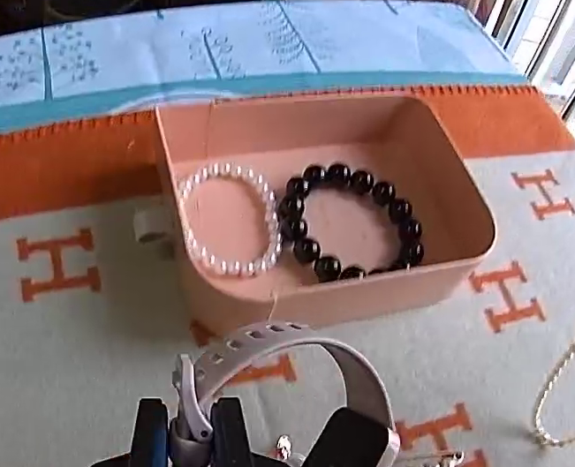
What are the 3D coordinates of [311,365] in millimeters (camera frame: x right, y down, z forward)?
(14, 69, 279)

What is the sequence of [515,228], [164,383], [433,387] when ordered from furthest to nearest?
[515,228] > [433,387] > [164,383]

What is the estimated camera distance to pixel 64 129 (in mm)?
344

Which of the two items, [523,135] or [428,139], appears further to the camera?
[523,135]

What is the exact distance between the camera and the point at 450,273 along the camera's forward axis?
0.920 ft

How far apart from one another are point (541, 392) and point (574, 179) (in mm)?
196

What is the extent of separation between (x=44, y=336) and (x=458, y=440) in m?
0.229

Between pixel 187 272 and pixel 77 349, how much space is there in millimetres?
72

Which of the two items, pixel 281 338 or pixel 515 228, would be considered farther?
pixel 515 228

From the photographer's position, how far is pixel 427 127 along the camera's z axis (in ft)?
1.134

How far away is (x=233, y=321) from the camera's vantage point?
26.0 centimetres

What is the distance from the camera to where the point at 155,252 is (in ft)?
0.990

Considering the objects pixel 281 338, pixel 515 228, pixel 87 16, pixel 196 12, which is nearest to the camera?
pixel 281 338

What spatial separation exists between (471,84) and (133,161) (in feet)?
0.968

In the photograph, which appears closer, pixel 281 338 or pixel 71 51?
pixel 281 338

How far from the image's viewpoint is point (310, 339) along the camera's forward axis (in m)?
0.134

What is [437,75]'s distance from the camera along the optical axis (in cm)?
44.7

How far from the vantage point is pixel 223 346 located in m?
0.131

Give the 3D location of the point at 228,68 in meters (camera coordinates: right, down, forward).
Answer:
(-0.042, -0.128, 0.407)

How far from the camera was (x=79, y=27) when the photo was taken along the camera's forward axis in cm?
41.7

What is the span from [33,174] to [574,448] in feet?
1.240

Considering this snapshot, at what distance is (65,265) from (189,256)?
8.7 centimetres

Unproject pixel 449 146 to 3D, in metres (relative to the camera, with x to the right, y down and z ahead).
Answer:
(0.103, -0.055, 0.330)
